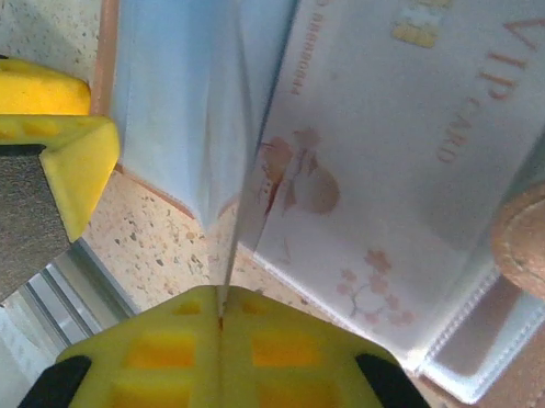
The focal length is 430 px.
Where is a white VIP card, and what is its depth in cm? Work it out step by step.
Pixel: (419, 90)
Opposite edges: (270, 109), (512, 175)
Apparent size = √((512 - 270)² + (175 - 109)²) = 251 px
Physical size ≈ 5.5 cm
Distance from the camera = focal length × physical size / apparent size = 430 × 5.5 / 251 = 9.4 cm
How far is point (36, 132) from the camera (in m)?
0.13
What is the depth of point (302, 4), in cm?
10.2
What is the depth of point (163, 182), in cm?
16.0
